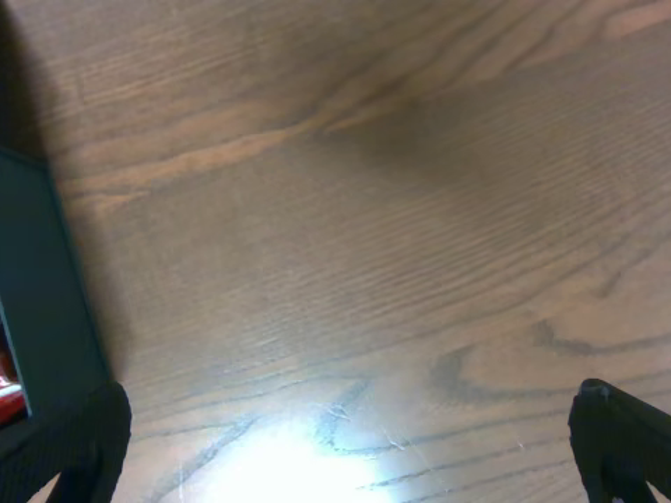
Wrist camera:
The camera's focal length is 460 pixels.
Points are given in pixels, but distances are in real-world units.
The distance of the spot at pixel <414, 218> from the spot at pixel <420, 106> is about 84 mm.
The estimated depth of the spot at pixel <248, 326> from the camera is 327 mm.
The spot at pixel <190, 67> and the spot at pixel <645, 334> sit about 386 mm from each other.
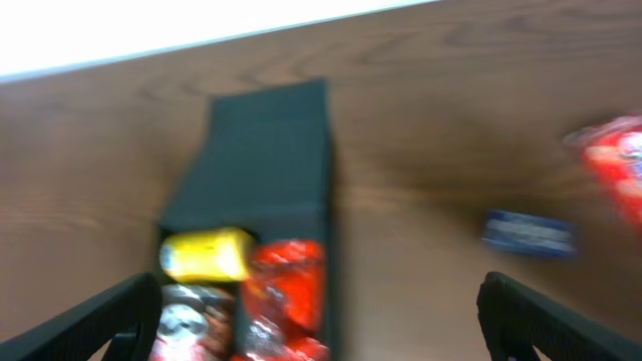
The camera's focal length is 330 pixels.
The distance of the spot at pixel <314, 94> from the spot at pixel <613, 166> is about 373 mm.
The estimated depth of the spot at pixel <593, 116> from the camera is 396 mm.
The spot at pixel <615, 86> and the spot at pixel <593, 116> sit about 54 mm from each other.
